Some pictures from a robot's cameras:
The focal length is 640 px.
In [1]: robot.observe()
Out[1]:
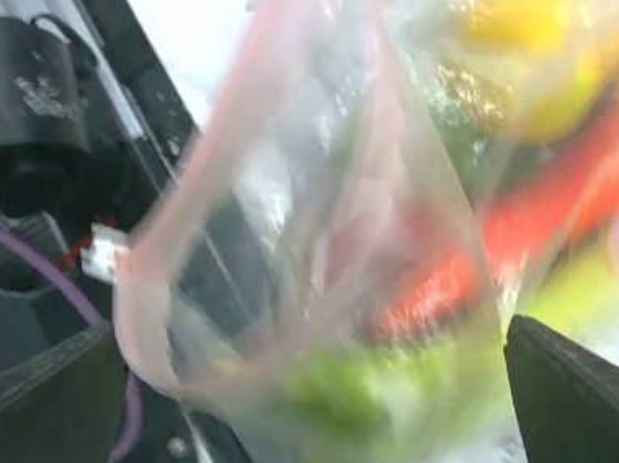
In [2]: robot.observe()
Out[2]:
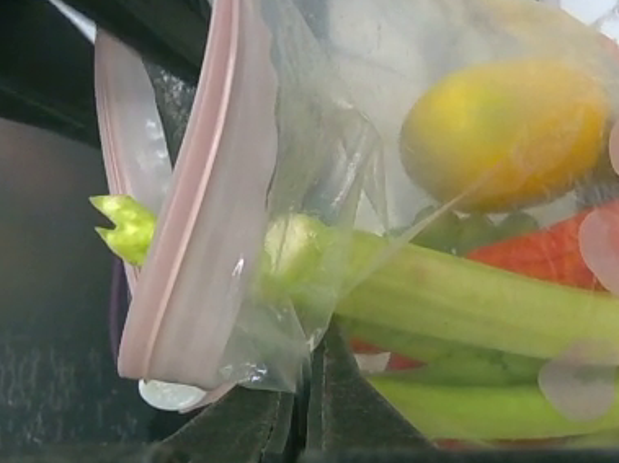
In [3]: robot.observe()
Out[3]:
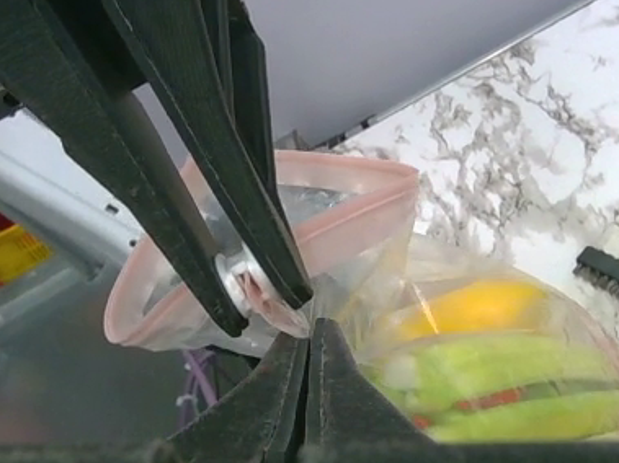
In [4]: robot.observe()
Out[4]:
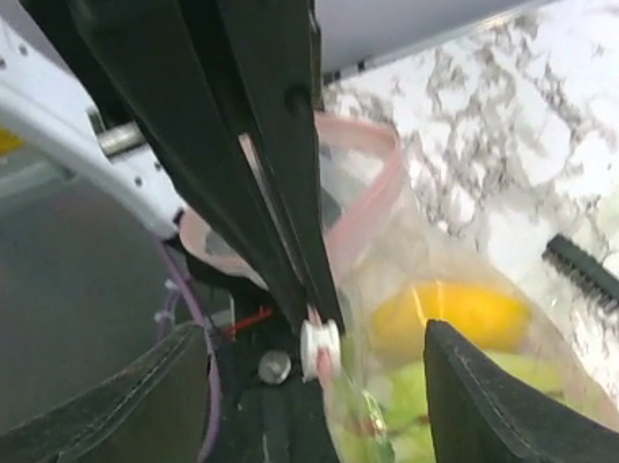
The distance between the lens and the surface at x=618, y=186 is 52.2 cm.
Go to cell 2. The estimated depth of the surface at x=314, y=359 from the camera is 11.4 cm.
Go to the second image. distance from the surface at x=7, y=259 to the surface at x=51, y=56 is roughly 51.6 cm
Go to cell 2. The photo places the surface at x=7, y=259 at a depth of 62.8 cm.
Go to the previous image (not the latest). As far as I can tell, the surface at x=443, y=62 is 71.9 cm from the camera.
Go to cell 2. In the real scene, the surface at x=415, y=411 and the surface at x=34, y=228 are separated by 54.0 cm, point to point.
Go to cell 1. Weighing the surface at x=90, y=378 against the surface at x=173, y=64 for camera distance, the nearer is the surface at x=90, y=378.
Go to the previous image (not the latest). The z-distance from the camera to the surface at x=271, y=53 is 69.1 cm.
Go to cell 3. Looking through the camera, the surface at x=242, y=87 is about 16.6 cm away.
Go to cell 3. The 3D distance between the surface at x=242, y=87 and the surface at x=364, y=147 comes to 52.6 cm.
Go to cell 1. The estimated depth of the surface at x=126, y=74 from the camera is 46.3 cm.
